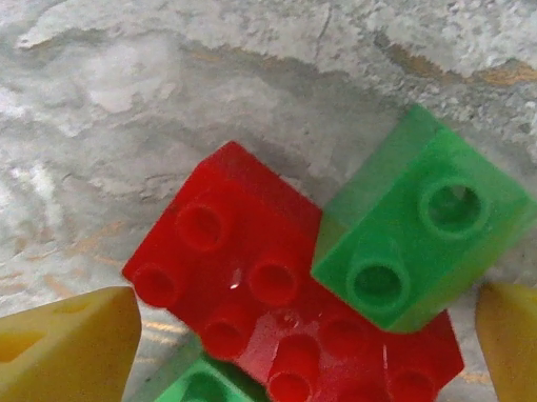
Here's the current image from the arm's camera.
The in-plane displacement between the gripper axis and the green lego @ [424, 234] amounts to two centimetres to the right and three centimetres up.
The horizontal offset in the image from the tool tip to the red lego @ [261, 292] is one centimetre to the left.
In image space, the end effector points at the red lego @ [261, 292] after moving up.
